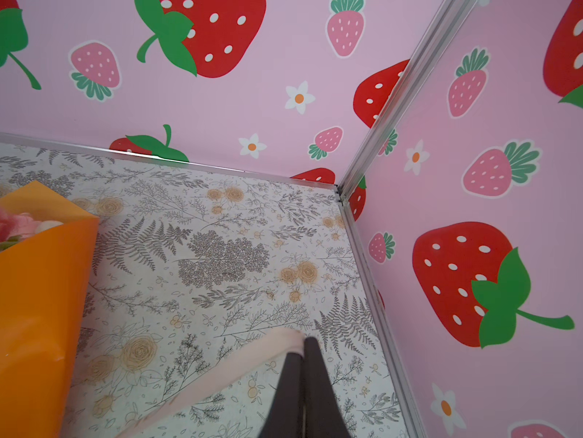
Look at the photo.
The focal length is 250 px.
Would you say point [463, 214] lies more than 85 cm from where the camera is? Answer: No
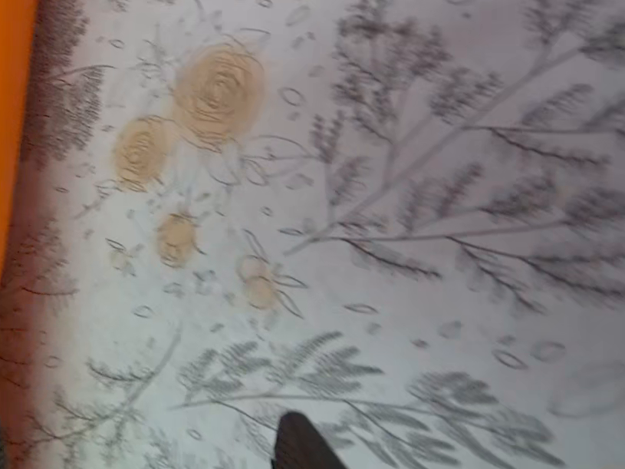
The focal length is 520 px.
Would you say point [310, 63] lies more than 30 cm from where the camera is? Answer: No
